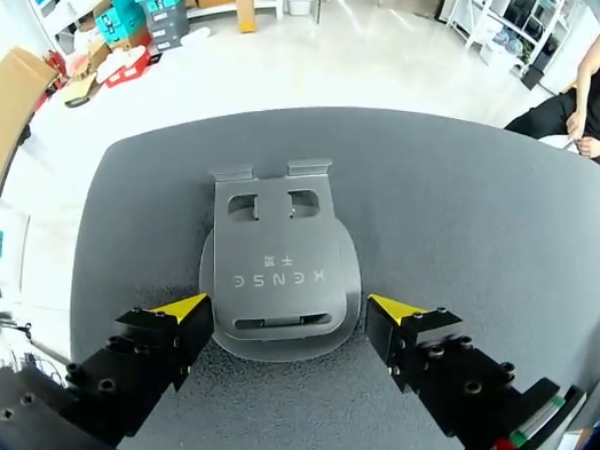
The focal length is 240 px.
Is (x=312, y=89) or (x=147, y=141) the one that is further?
(x=312, y=89)

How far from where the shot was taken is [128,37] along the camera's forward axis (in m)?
1.06

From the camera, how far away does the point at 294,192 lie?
0.12 meters

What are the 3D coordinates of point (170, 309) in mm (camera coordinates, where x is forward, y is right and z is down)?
(82, -51, 34)

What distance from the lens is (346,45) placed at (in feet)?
4.41

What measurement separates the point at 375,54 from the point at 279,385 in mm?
1845

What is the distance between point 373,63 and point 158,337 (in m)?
1.73

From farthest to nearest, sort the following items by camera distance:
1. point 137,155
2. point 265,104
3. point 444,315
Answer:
point 265,104, point 137,155, point 444,315

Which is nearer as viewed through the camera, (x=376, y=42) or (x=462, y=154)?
(x=462, y=154)

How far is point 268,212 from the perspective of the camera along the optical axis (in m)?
0.11

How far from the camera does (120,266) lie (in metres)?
0.12

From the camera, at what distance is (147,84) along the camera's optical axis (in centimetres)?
115.9

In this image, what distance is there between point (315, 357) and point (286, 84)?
1333 millimetres

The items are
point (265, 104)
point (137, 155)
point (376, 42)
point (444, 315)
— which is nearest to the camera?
point (444, 315)

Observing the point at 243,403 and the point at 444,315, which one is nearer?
the point at 444,315

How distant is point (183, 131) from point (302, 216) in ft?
0.36

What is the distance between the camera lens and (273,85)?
1.15 meters

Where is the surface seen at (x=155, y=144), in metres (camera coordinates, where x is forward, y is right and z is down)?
(0.146, -0.105, -0.057)

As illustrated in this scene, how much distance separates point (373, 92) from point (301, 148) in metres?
1.31

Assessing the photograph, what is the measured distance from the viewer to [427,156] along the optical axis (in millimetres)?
150

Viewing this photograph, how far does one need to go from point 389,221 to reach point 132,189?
0.548ft

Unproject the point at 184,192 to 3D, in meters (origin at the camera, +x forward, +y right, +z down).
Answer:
(0.135, -0.070, -0.019)

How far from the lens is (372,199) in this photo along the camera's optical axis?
0.451 ft
